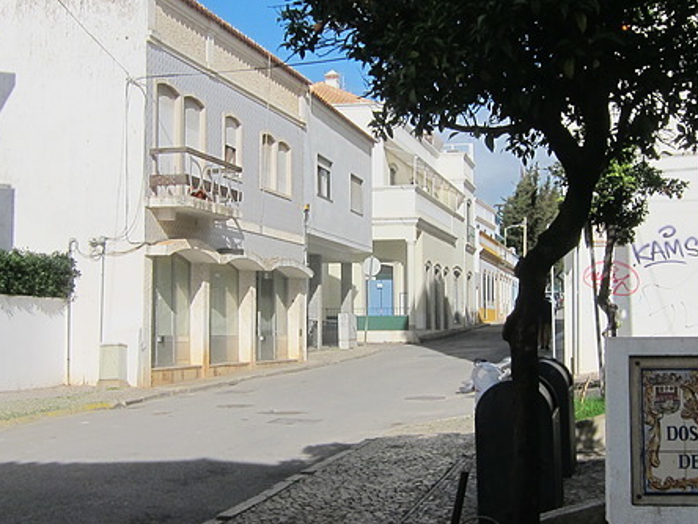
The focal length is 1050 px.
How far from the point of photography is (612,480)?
452 cm

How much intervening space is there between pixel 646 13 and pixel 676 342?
1727 millimetres

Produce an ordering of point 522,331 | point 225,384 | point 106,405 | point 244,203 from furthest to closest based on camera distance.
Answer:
point 244,203 > point 225,384 > point 106,405 > point 522,331

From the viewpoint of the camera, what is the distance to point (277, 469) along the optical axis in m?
10.9

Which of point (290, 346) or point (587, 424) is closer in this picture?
point (587, 424)

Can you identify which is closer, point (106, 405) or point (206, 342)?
point (106, 405)

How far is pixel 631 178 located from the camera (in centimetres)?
1402

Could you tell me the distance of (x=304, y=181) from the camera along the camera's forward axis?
107ft

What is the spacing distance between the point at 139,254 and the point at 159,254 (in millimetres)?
438

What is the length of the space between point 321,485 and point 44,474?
292 centimetres

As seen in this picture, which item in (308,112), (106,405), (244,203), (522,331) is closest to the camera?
(522,331)

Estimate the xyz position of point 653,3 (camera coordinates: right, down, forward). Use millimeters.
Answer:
(1481, -1254, 5118)

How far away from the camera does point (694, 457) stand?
451 centimetres

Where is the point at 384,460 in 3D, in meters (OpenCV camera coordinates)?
(0.38, 2.13, 11.23)

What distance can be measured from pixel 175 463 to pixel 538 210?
86.6 feet

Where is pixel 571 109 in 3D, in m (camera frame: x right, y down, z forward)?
(1.33, -0.91, 6.26)

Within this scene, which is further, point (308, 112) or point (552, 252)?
point (308, 112)

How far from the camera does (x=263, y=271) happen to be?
28.8 m

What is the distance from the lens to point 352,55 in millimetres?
5997

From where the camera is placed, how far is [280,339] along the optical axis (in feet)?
102

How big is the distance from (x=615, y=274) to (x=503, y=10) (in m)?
17.0

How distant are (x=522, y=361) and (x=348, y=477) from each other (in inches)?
209

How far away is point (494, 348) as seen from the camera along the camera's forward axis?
35063mm
